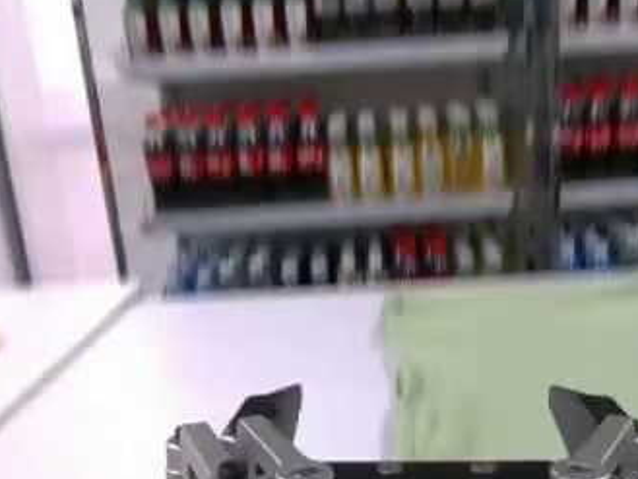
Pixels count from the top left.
camera to pixel (524, 253) distance pls
Measure in meters. Answer in JSON.
Answer: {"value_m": 1.48}
Which one is more in the foreground, pixel (388, 280) or pixel (348, 105)? Answer in JSON.
Answer: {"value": "pixel (388, 280)"}
What's the distance from my viewpoint to pixel (342, 260)? Measure in meters. Answer in JSON.
Answer: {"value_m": 1.62}
What's the depth to pixel (113, 31)? Measure in meters. Answer in JSON.
Answer: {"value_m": 1.53}
How big is the depth gap between pixel (258, 84) and pixel (346, 148)? Measure in meters. Answer in JSON.
Answer: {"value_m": 0.27}
Kindly provide the distance between pixel (113, 31) and pixel (524, 253). Measure in meters. Answer in JSON.
Answer: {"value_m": 1.09}
